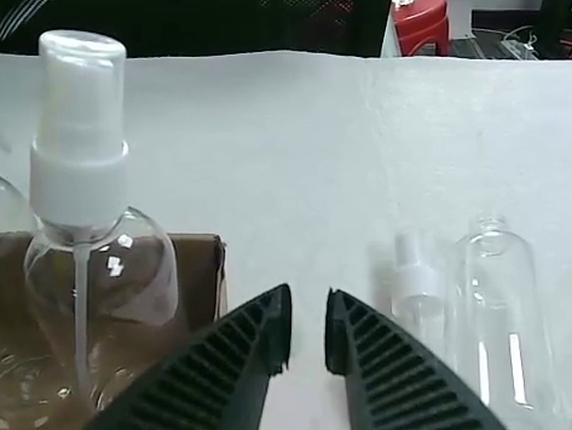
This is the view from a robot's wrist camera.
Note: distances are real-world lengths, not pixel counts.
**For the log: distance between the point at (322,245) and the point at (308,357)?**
2.6 inches.

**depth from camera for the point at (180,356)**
4.2 inches.

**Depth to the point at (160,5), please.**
22.2 inches.

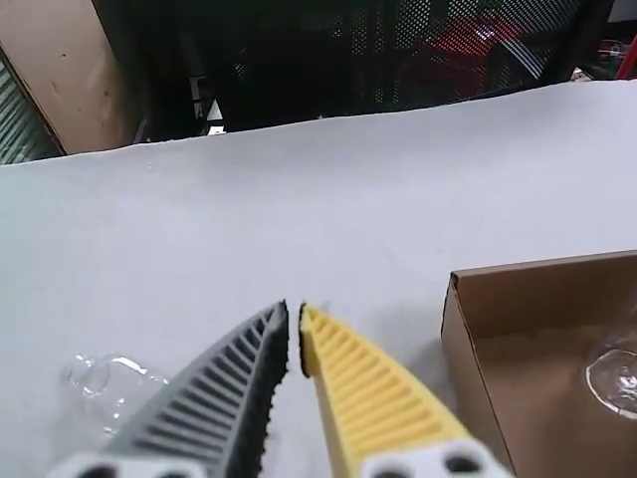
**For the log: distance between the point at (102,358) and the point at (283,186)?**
7.4 inches.

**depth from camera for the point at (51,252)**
13.5 inches.

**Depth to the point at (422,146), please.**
15.8 inches.

